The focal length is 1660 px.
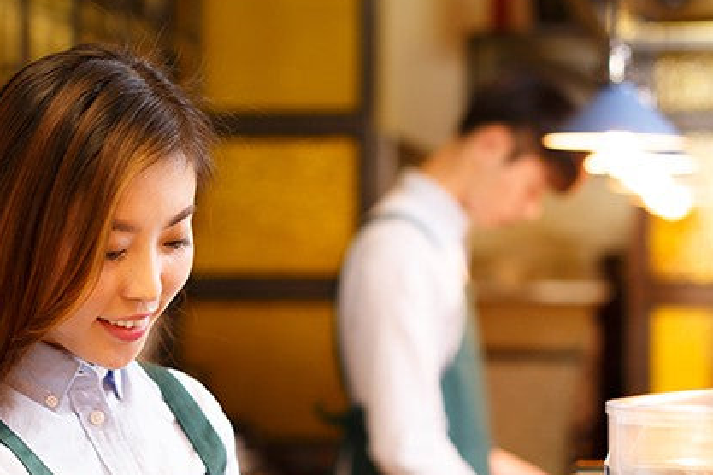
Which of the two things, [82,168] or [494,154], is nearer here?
[82,168]

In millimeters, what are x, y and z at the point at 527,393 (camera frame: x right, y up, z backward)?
(696, -637, -6765)

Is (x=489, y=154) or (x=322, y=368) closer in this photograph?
(x=489, y=154)

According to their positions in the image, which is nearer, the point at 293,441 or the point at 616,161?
the point at 616,161

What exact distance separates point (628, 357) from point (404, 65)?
1289 millimetres

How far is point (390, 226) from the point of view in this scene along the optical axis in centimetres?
357

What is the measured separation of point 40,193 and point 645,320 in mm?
4589

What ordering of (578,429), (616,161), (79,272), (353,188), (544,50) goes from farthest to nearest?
(544,50), (578,429), (353,188), (616,161), (79,272)

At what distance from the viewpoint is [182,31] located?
17.0 feet

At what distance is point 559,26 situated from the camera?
7.26m

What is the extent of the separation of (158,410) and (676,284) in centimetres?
432

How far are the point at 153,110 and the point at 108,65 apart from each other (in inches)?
2.4

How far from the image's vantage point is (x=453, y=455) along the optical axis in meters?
3.48

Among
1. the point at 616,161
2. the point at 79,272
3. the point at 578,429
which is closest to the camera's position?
the point at 79,272

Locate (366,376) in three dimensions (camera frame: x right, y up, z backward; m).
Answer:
(0.02, -0.29, -3.49)

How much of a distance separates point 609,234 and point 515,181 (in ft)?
16.1

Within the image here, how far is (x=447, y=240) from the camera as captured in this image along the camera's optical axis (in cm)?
364

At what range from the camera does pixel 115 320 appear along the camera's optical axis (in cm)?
149

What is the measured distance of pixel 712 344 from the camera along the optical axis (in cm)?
581

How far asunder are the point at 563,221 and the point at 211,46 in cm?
360

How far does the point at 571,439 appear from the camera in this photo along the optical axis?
260 inches

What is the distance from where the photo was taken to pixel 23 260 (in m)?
1.44

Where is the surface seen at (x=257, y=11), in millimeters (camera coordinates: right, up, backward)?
(-315, 719, -5309)
